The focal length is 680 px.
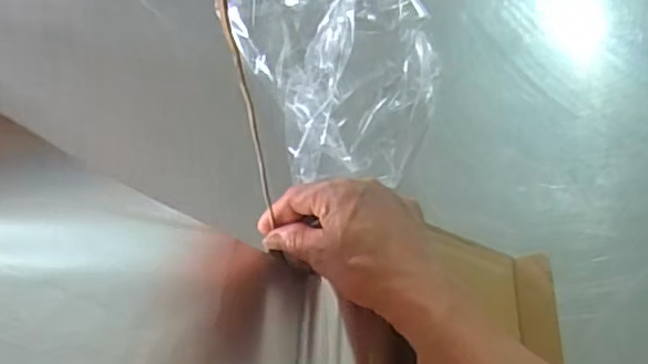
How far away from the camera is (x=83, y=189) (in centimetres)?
38.8

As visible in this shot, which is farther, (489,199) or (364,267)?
(489,199)

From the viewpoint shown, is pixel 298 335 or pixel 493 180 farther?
pixel 493 180

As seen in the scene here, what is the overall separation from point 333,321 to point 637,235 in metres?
0.281

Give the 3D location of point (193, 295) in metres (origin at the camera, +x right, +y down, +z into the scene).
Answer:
(-0.082, 0.073, 0.435)

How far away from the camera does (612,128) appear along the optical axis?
24.80 inches

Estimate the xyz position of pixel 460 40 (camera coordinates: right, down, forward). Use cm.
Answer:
(14.7, -15.1, 72.6)

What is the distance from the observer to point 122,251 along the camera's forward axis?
400 mm

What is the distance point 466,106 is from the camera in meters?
0.675

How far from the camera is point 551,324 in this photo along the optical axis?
506 millimetres

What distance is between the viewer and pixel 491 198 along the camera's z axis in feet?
2.041

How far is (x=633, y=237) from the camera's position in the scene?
1.873 ft

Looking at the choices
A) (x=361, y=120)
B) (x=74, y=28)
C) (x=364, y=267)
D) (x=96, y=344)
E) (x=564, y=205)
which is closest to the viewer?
(x=96, y=344)

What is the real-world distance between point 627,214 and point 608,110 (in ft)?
0.376

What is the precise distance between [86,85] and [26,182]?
16.44 inches

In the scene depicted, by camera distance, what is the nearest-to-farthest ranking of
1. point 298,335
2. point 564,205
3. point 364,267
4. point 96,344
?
point 96,344 < point 364,267 < point 298,335 < point 564,205

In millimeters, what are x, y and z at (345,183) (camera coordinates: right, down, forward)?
(15, 1, 452)

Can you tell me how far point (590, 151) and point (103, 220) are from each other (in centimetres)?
44.1

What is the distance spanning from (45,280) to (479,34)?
1.710ft

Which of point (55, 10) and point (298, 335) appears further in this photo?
point (55, 10)

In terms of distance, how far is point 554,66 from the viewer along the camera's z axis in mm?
687

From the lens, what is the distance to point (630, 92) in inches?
25.48

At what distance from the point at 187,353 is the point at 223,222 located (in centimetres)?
29.9
